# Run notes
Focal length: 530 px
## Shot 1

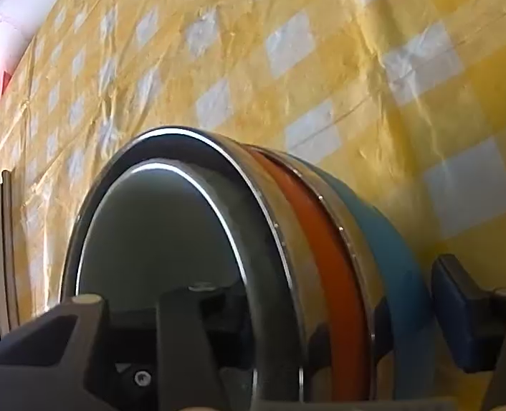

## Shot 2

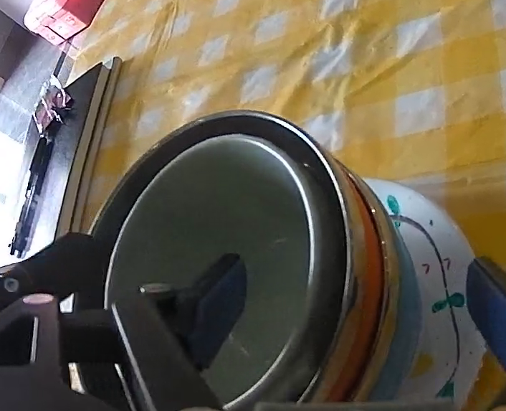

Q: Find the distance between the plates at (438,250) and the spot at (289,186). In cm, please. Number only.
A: 9.4
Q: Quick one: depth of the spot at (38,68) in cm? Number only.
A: 207.1
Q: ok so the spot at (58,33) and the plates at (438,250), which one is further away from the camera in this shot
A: spot at (58,33)
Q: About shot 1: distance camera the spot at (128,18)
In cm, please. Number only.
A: 41.0
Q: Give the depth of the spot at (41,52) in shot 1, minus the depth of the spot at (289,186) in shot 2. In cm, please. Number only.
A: 43.7
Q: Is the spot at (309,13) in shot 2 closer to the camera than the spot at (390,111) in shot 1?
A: nope
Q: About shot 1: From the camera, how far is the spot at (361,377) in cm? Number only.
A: 11.6
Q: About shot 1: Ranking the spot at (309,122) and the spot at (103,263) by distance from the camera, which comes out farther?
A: spot at (309,122)
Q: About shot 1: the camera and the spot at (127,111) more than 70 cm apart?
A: nope
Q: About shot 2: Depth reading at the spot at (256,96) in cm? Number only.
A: 37.2
